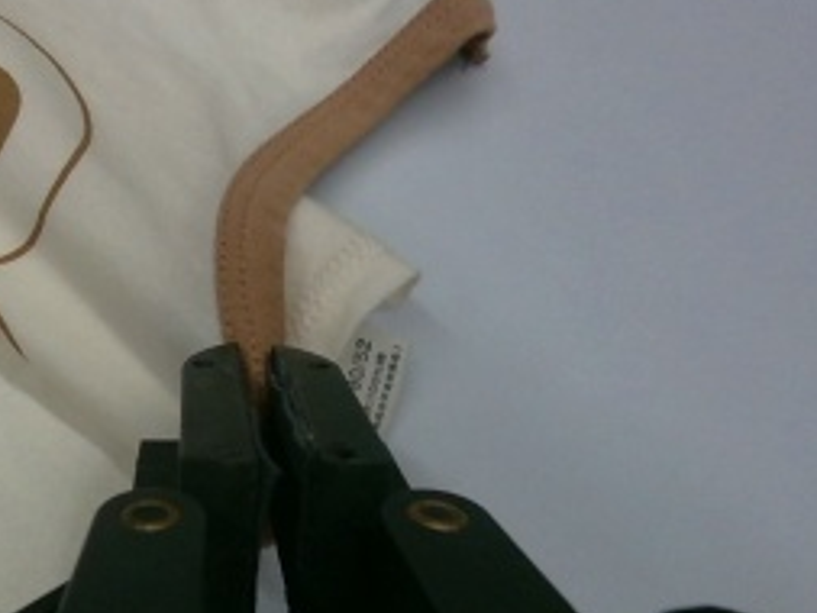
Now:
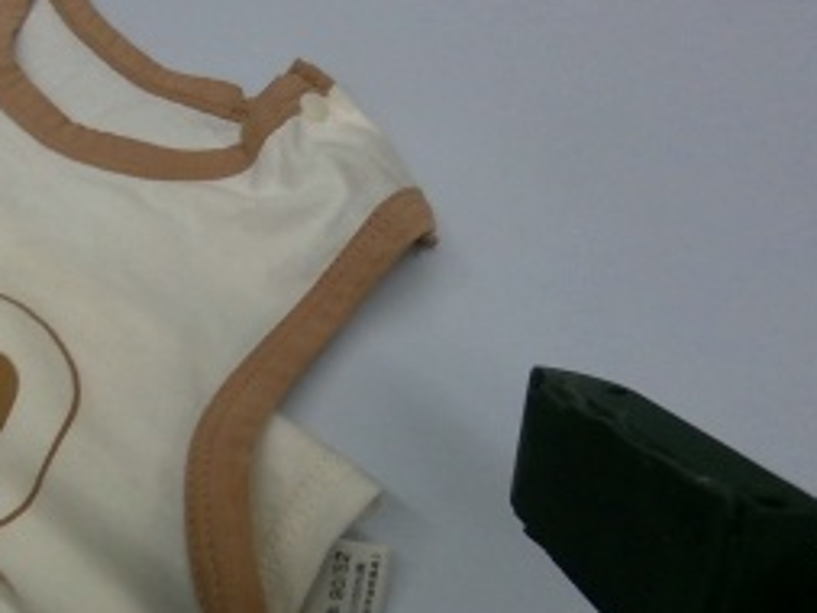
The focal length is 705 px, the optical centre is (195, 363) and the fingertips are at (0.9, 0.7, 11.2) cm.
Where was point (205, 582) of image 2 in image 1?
[240, 344]
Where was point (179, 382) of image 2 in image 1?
[205, 142]
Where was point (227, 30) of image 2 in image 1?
out of view
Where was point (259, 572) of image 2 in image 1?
[287, 344]
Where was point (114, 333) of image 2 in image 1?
[131, 83]
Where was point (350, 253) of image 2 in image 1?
[401, 41]
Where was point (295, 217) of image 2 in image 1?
[341, 0]
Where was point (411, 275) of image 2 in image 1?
[460, 80]
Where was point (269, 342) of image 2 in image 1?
[303, 122]
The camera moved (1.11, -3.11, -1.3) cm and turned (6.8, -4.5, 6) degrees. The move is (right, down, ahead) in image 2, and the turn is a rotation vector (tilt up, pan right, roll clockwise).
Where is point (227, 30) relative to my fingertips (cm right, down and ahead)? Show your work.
In image 1: out of view, so can't triangulate
Estimated depth ~ 23.2 cm
Right of the camera = (x - centre x) * depth / focal length = (227 - 195) * 23.2 / 705 = 1.1 cm
Down from the camera = (y - centre y) * depth / focal length = (30 - 363) * 23.2 / 705 = -11.0 cm
Offset = (right, down, depth) - fingertips = (1.1, -11.0, 23.2) - (0.9, 0.7, 11.2) = (0.2, -11.7, 12.0) cm
Between the fingers? no
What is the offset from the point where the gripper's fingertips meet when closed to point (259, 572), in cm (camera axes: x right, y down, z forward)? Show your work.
In image 1: (287, 344)
Lens distortion: small
With the camera's turn undone = (287, 344) rotated by (-6.8, 4.5, -6) degrees = (346, 415)
Disparity in y = 415 - 572 = -157 px
Pixels from centre = 415 - 363 = 52 px
Depth = (focal length * move down - pixels from centre * move ahead) / disparity = (705 * (-3.11) - 52 * (-1.3)) / (-157) = (-2192.55 - (-67.6)) / (-157) = -2124.95 / (-157) = 13.5 cm
Right of the camera = (x - centre x) * depth / focal length = (259 - 195) * 13.5 / 705 = 1.2 cm
Down from the camera = (y - centre y) * depth / focal length = (572 - 363) * 13.5 / 705 = 4.0 cm
Offset = (right, down, depth) - fingertips = (1.2, 4.0, 13.5) - (0.9, 0.7, 11.2) = (0.3, 3.3, 2.3) cm
Between the fingers? no
